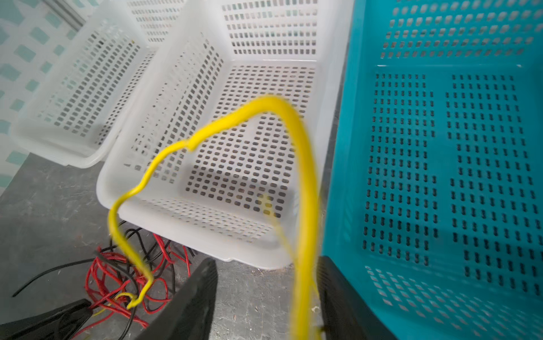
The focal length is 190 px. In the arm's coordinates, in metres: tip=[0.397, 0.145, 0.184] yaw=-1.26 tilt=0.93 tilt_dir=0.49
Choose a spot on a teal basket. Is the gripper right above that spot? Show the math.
Teal basket: at (440, 176)
Going straight down, the gripper lands at: (287, 269)
Error right in the image ≈ 0.186 m
Error up in the image ≈ 0.097 m
Image right, in the arm's axes = (cos(yaw), sin(yaw)) = (cos(-1.26), sin(-1.26)) = (0.306, -0.952)
Image up, in the arm's axes = (-sin(yaw), cos(yaw)) = (0.952, 0.306)
Move = error right × image right + error up × image up = 0.186 × (0.306, -0.952) + 0.097 × (0.952, 0.306) = (0.149, -0.147) m
Goal = tip + move = (0.397, 0.145) + (0.149, -0.147) = (0.546, -0.002) m
Length of the move = √(0.149² + (-0.147)²) = 0.209 m
Lined up (within 0.02 m)? 0.209 ≥ 0.02, so no
